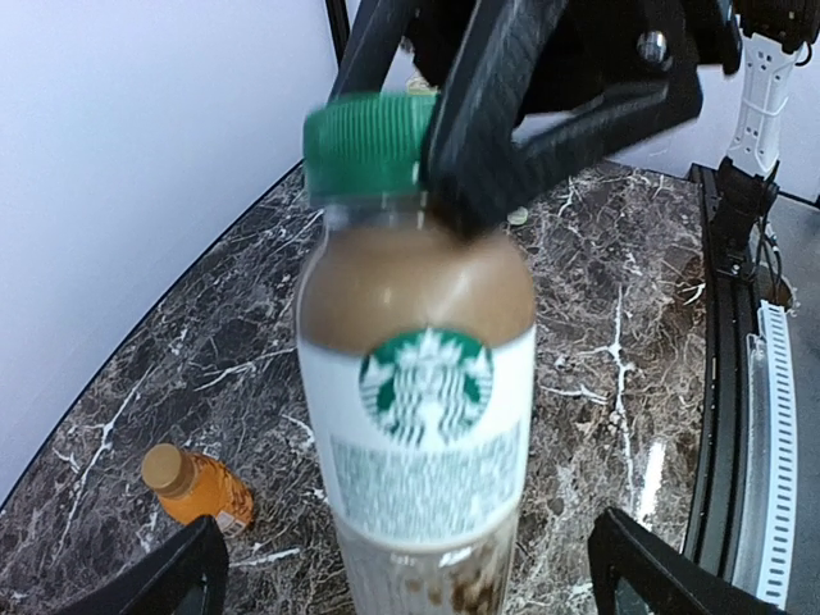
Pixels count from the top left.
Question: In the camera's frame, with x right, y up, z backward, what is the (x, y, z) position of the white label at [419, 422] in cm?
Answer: (0.4, -2.1, -7.8)

